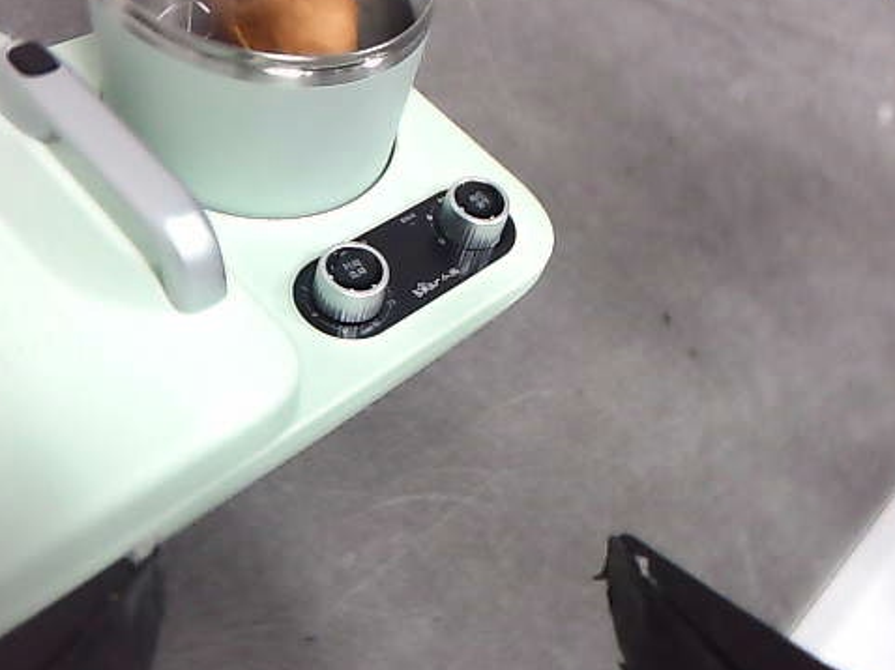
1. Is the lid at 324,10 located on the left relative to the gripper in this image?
yes
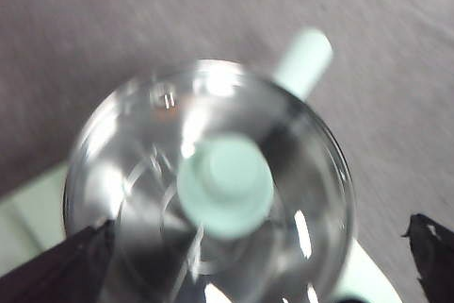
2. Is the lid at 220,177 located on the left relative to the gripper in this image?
yes
